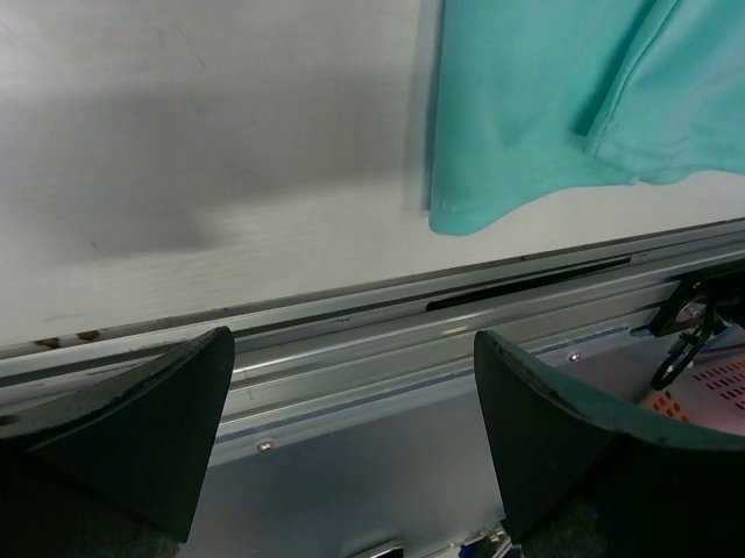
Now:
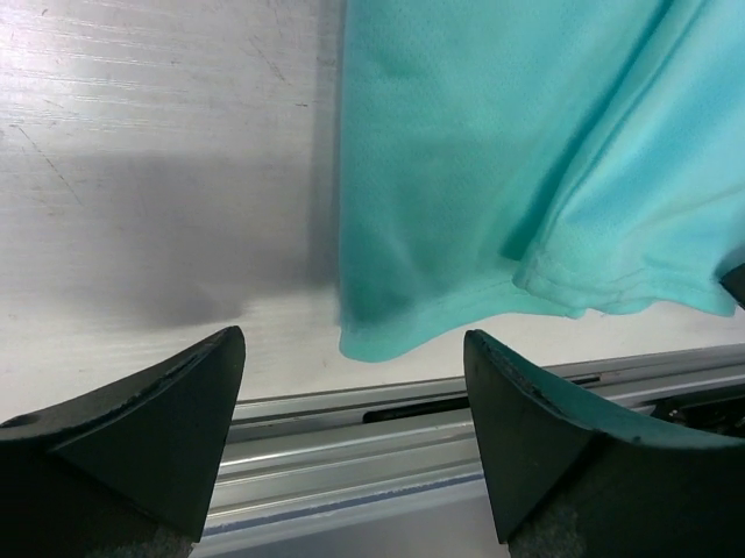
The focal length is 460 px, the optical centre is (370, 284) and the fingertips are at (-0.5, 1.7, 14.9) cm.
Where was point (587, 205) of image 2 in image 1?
[653, 69]
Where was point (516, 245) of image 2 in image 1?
[582, 120]
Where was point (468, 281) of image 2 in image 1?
[541, 157]
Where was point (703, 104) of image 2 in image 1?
out of view
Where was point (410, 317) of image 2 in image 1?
[492, 194]
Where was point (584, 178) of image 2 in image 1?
[652, 44]
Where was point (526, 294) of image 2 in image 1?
[589, 166]
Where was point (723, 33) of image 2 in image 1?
out of view
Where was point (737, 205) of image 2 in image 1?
out of view
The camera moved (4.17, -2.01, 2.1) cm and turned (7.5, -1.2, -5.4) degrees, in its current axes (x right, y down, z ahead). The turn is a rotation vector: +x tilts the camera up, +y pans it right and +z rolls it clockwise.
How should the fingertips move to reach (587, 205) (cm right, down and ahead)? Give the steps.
In image 1: (653, 69)
Lens distortion: small
Corrected for the turn = (653, 69) rotated by (-7.5, 1.2, 5.4) degrees = (668, 163)
Disparity in x = 668 − 587 = 81 px
Pixels from centre = 668 − 370 = 298 px
Depth = (focal length × move right − pixels from centre × move ahead) ÷ disparity = (460 × 4.17 − 298 × 2.1) ÷ 81 = (1918.2 − 625.8) ÷ 81 = 1292.4 ÷ 81 = 16.0 cm
Right of the camera = (x − centre x) × depth ÷ focal length = (587 − 370) × 16.0 ÷ 460 = 7.5 cm
Down from the camera = (y − centre y) × depth ÷ focal length = (205 − 284) × 16.0 ÷ 460 = -2.7 cm
Offset = (right, down, depth) − fingertips = (7.5, -2.7, 16.0) − (-0.5, 1.7, 14.9) = (8.0, -4.4, 1.1) cm
Between the fingers? no
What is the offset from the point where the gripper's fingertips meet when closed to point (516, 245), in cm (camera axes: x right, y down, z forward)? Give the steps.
In image 1: (582, 120)
Lens distortion: small
Corrected for the turn = (582, 120) rotated by (-7.5, 1.2, 5.4) degrees = (598, 204)
Disparity in x = 598 − 516 = 82 px
Pixels from centre = 598 − 370 = 228 px
Depth = (focal length × move right − pixels from centre × move ahead) ÷ disparity = (460 × 4.17 − 228 × 2.1) ÷ 82 = (1918.2 − 478.8) ÷ 82 = 1439.4 ÷ 82 = 17.6 cm
Right of the camera = (x − centre x) × depth ÷ focal length = (516 − 370) × 17.6 ÷ 460 = 5.6 cm
Down from the camera = (y − centre y) × depth ÷ focal length = (245 − 284) × 17.6 ÷ 460 = -1.5 cm
Offset = (right, down, depth) − fingertips = (5.6, -1.5, 17.6) − (-0.5, 1.7, 14.9) = (6.1, -3.2, 2.7) cm
Between the fingers? no
